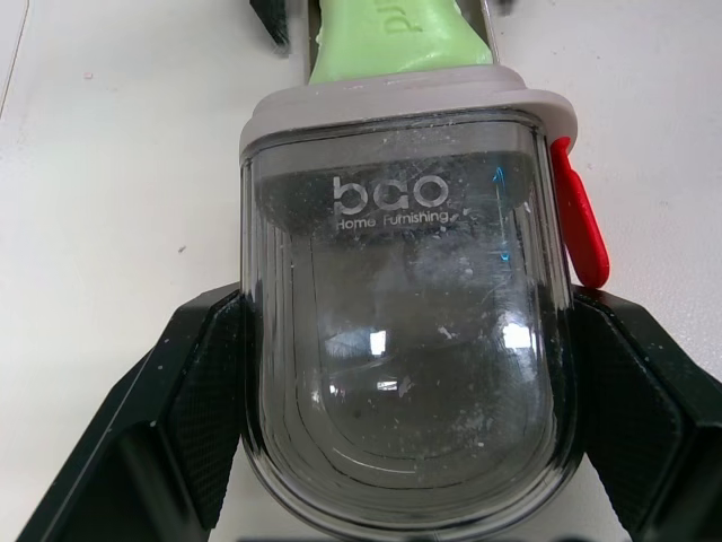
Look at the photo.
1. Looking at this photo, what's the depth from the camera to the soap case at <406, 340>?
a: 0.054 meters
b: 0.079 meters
b
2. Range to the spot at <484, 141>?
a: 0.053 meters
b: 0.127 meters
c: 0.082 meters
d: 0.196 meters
c
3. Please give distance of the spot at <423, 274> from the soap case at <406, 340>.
0.012 meters
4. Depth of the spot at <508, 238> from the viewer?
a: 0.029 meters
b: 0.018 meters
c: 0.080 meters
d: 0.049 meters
c
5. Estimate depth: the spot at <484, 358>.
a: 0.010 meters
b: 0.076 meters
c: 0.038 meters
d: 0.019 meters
b
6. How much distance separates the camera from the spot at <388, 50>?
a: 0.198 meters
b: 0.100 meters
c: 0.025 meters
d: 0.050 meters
b
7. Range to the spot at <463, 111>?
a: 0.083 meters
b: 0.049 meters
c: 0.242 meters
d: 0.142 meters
a
